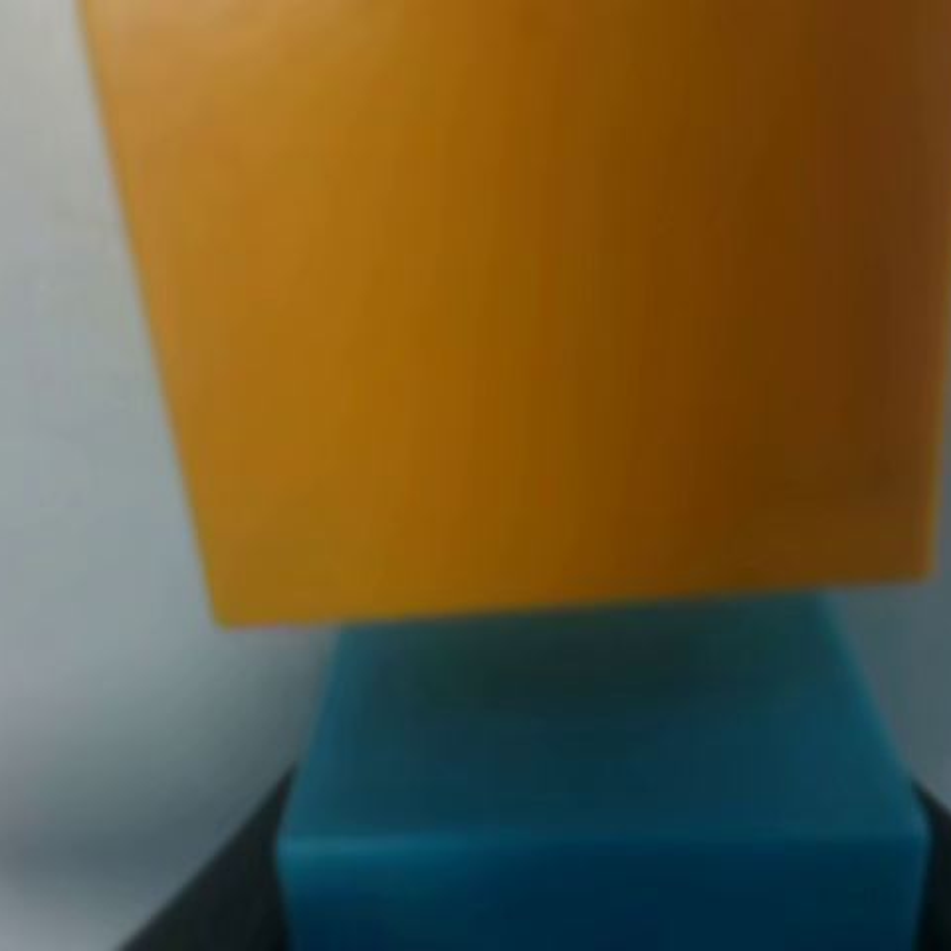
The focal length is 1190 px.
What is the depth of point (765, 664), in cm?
10.0
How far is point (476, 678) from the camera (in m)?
0.099
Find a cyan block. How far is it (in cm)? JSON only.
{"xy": [674, 777], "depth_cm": 8.9}
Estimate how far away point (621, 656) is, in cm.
10.1
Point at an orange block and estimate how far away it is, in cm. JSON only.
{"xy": [551, 298], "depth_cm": 7.2}
